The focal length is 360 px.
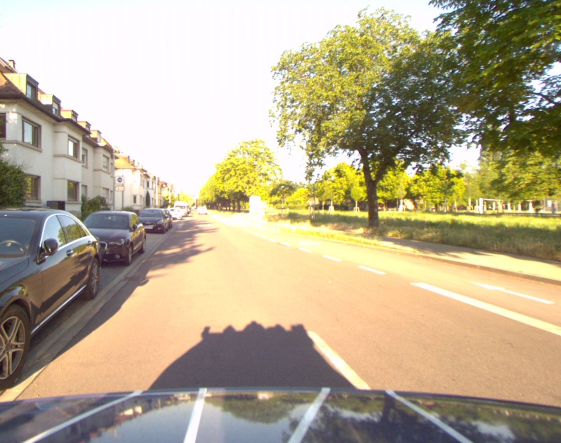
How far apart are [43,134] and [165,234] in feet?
30.8

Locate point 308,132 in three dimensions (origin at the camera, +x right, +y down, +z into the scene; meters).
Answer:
(1.18, -4.45, 18.64)

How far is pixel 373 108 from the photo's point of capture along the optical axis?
1697cm

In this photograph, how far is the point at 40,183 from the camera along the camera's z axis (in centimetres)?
1868

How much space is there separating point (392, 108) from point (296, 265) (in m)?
11.4

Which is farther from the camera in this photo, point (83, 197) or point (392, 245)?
point (83, 197)

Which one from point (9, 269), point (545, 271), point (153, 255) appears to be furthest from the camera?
point (153, 255)

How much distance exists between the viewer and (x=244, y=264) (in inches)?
408

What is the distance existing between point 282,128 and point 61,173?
554 inches

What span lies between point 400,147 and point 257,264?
32.3 feet

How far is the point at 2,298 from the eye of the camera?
107 inches

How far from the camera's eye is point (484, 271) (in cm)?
903

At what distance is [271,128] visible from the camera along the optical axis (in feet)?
64.7

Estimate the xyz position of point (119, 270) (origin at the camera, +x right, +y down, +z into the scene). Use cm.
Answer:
(-430, 131, 904)

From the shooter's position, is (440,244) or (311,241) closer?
(440,244)

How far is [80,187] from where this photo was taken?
933 inches

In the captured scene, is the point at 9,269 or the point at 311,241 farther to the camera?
the point at 311,241

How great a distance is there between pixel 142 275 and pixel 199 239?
9339 mm

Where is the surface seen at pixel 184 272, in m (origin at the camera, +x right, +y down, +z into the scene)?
(-2.49, 1.31, 9.02)

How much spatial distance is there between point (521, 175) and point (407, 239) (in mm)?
27590

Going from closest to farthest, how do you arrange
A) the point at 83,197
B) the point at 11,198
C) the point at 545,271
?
the point at 545,271 → the point at 11,198 → the point at 83,197

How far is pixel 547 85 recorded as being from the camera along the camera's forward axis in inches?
518

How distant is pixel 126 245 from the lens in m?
8.94
